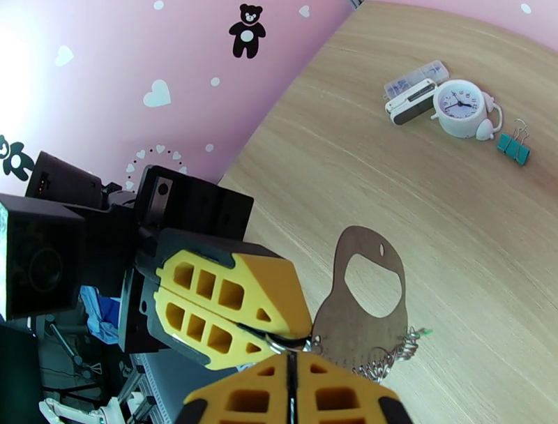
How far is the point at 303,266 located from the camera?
48.5 cm

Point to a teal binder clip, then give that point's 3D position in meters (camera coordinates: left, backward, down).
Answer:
[513, 147], at (-0.312, -0.304, -0.101)

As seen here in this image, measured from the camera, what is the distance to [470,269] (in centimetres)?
32.0

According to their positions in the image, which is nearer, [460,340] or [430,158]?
[460,340]

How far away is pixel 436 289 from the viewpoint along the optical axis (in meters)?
0.342

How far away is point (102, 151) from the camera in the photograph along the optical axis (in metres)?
0.571

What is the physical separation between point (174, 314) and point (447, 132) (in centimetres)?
44.1

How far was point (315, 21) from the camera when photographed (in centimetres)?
65.6

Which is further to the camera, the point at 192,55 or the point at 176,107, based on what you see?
the point at 176,107

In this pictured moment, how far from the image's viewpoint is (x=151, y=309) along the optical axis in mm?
120

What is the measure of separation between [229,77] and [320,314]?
677 millimetres

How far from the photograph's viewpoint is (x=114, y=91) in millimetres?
513

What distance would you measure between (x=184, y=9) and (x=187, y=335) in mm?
669

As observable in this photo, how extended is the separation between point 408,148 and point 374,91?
153 millimetres

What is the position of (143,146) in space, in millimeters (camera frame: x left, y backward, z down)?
(352, -624, -176)

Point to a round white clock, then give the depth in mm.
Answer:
(460, 108), 358 mm

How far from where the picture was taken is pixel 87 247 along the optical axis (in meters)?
0.117

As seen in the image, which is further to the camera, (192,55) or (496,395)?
(192,55)

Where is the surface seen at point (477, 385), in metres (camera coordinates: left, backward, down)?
(-0.237, -0.259, 0.210)
